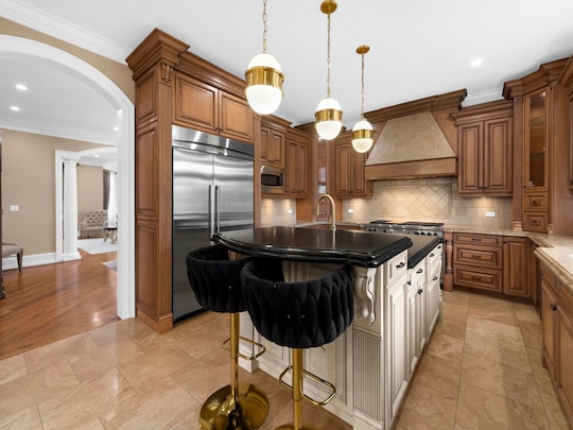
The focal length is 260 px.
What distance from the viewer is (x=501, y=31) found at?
240 centimetres

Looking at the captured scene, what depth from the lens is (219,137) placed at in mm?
2976

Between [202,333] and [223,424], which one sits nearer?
[223,424]

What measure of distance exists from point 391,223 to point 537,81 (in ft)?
7.86

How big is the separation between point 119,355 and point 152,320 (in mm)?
448

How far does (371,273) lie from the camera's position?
1.23 m

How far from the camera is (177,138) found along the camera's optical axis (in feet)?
8.51

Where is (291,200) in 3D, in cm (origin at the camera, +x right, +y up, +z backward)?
(10, 30, -528)

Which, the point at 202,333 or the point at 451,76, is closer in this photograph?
the point at 202,333

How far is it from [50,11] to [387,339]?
349cm

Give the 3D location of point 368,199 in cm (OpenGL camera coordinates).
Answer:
(158, 31, -500)

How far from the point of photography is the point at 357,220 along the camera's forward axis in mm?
5117

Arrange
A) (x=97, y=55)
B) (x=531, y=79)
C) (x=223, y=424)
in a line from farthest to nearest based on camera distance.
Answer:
(x=531, y=79)
(x=97, y=55)
(x=223, y=424)

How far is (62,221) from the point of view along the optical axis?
17.6 feet

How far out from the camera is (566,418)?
1.52m

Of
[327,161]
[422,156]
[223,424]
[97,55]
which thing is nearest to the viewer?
[223,424]

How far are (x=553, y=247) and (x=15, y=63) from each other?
18.4ft

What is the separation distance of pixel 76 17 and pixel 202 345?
3047mm

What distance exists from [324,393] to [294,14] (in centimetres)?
282

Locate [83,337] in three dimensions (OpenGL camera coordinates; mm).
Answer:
(-1911, -1147, -2428)

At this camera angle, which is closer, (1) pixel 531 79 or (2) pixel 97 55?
(2) pixel 97 55

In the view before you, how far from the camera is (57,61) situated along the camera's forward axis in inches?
89.2

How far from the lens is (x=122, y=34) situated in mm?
2413
